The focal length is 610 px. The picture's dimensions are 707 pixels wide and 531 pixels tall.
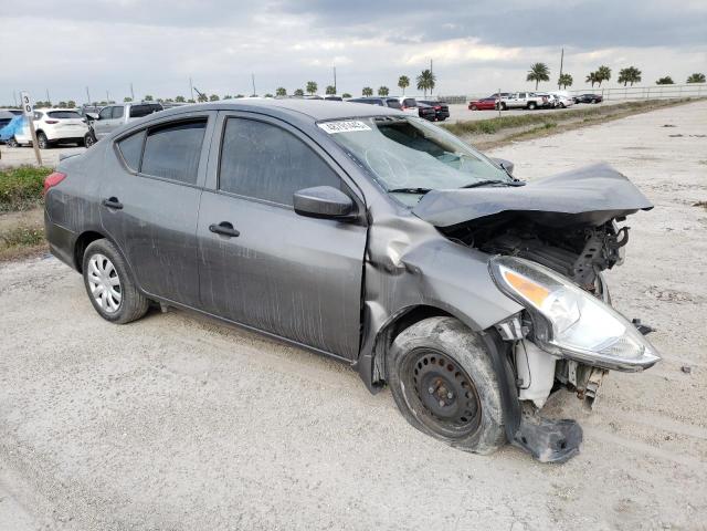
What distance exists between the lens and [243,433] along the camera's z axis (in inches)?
128

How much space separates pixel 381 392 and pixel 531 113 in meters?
42.8

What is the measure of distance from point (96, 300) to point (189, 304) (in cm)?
117

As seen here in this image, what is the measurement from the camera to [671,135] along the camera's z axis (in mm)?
21906

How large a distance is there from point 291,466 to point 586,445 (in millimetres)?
1485

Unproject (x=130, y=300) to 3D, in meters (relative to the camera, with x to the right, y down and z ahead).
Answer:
(-1.67, 0.26, 4.55)

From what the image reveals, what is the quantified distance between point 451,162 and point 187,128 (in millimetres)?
1776

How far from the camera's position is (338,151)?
3.33 m

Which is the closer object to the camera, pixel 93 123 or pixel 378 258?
pixel 378 258

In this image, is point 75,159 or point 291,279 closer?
point 291,279

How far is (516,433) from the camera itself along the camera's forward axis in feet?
9.35

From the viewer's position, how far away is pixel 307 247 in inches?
129

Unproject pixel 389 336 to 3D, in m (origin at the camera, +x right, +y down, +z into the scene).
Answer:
(0.19, 0.38, 3.24)

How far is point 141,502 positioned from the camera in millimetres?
2721

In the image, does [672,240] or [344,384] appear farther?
[672,240]

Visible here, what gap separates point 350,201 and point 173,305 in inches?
70.3

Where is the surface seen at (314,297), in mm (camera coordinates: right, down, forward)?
(-214, 172, 3311)

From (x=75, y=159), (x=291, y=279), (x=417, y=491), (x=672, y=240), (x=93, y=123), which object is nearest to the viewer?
(x=417, y=491)

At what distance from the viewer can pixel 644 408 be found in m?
3.39

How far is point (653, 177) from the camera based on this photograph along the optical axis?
11891mm

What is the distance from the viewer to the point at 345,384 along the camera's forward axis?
3.75 metres

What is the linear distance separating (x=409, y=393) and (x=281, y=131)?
5.51 ft

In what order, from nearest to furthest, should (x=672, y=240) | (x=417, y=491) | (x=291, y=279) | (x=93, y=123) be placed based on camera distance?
(x=417, y=491) < (x=291, y=279) < (x=672, y=240) < (x=93, y=123)
